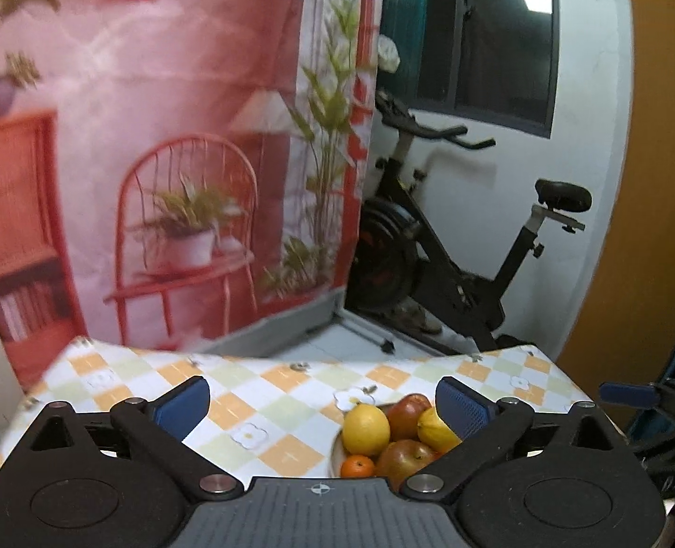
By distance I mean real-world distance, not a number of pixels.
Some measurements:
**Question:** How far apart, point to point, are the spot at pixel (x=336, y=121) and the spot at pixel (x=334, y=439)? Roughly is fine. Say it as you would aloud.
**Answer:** one thousand nine millimetres

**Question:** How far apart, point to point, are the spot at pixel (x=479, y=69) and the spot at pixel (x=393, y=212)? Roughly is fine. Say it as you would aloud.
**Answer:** eight hundred forty-two millimetres

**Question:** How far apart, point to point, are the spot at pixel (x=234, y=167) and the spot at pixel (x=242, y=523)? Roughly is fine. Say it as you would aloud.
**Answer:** nine hundred thirteen millimetres

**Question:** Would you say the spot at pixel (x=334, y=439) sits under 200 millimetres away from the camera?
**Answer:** no

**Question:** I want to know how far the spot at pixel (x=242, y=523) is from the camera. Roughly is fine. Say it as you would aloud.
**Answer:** forty-six millimetres

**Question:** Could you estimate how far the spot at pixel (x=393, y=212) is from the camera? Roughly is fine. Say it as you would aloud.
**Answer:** one thousand three hundred sixty-six millimetres

